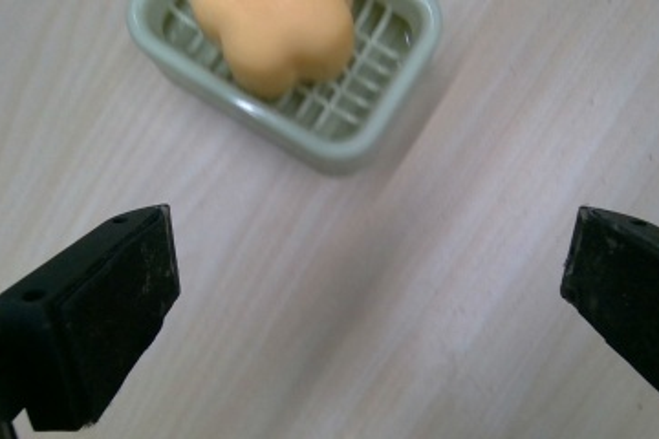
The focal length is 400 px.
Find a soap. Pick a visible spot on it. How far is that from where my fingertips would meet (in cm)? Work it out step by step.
Where the fingertips would meet: at (378, 226), depth ≈ 11.2 cm
Soap: at (275, 35), depth ≈ 14.0 cm
Ahead = object depth - fingertip depth = 14.0 - 11.2 = 2.8 cm
Right of the fingertips ≈ -3.3 cm
Down from the fingertips ≈ -6.7 cm
Total distance = sqrt(ahead^2 + right^2 + down^2) = sqrt(2.8^2 + (-3.3)^2 + (-6.7)^2) = 8.0 cm
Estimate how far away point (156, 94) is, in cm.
19.6
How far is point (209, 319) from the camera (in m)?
0.189
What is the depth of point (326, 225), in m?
0.190
